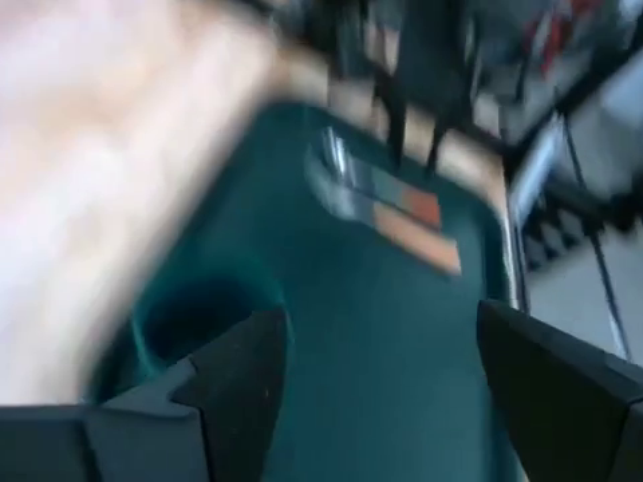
What is the depth value of the point at (239,70)?
1) 251 millimetres
2) 547 millimetres
3) 1191 millimetres
-> 2
the depth at the point at (150,360)?
1) 458 millimetres
2) 317 millimetres
3) 219 millimetres
-> 3
is the point at (565,192) behind the point at (290,287) depth-wise
1) Yes
2) No
-> 1
